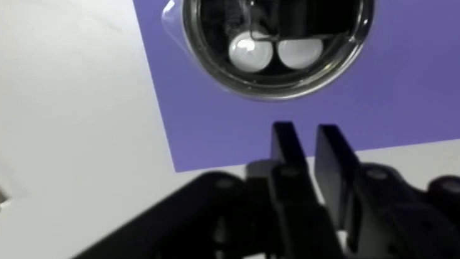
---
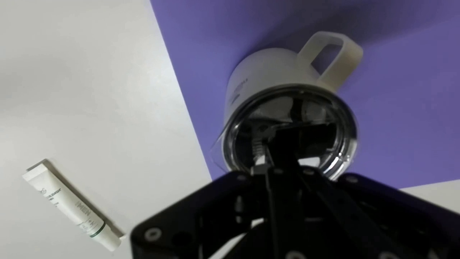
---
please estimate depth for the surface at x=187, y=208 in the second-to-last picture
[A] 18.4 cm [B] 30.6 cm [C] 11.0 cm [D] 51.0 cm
[C] 11.0 cm
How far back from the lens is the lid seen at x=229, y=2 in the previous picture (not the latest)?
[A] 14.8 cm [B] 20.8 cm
[B] 20.8 cm
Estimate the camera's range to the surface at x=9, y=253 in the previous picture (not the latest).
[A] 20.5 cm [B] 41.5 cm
[B] 41.5 cm
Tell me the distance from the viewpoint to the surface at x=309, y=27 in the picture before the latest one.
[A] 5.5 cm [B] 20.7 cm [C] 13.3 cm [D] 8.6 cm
[B] 20.7 cm
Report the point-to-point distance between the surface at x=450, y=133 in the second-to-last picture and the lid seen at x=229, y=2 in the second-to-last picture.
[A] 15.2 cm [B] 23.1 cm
[B] 23.1 cm
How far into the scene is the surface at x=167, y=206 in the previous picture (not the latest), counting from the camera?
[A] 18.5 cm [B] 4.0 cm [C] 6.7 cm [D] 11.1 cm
[D] 11.1 cm
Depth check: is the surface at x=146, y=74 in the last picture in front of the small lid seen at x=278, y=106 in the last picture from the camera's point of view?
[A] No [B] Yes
[A] No
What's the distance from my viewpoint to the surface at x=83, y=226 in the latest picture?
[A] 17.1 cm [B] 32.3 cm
[B] 32.3 cm
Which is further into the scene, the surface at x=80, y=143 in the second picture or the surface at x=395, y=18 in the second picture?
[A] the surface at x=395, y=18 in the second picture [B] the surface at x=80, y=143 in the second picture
[B] the surface at x=80, y=143 in the second picture
